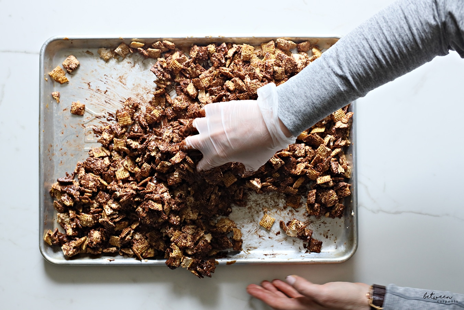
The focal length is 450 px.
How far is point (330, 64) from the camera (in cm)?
50.1
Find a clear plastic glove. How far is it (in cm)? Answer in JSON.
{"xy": [241, 131], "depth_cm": 55.0}
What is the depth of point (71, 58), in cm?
66.3
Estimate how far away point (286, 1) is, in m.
0.680
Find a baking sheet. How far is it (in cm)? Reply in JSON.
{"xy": [141, 84], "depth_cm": 66.8}
